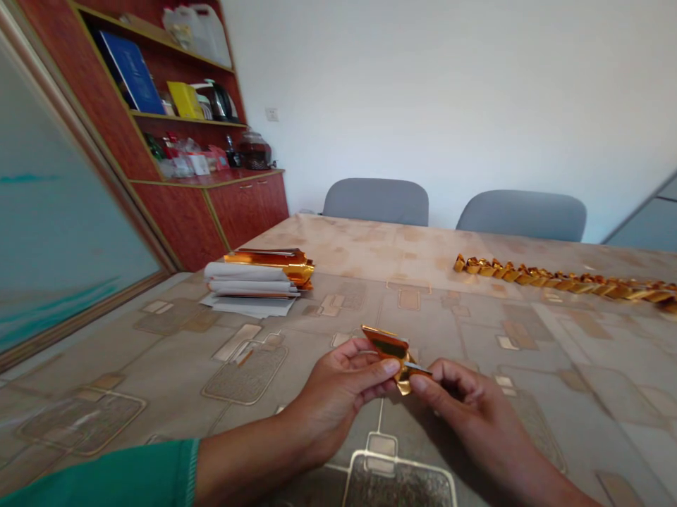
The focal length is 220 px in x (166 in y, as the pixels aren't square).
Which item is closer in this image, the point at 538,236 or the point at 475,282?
the point at 475,282

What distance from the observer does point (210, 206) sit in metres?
1.217

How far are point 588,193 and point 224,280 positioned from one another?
6.662ft

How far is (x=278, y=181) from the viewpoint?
179.4 cm

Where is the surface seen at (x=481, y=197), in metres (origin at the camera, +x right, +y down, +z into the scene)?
(0.494, -0.257, 0.708)

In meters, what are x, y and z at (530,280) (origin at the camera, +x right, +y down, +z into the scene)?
(0.403, 0.074, 0.422)

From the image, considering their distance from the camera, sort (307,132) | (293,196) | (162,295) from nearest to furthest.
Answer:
(162,295)
(307,132)
(293,196)

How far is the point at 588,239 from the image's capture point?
1.305 m

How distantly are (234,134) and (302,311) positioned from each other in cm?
189.4

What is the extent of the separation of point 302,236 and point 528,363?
1.908ft

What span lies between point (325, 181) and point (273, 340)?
1.639 meters

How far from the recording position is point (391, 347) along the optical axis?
0.231 meters

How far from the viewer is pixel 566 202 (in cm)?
65.7

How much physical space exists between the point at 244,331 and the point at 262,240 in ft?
1.113

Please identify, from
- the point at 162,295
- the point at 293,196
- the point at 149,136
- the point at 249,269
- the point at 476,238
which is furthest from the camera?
the point at 293,196

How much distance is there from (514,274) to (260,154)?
177.4cm

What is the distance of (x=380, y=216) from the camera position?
0.857 meters

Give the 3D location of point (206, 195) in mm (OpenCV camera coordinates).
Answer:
(-645, -388, 1182)

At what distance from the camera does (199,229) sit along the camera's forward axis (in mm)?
1303

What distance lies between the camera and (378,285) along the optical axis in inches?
17.15

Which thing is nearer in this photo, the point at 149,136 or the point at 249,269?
the point at 249,269

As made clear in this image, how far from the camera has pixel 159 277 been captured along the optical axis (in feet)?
5.144

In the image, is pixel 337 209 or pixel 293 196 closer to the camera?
pixel 337 209
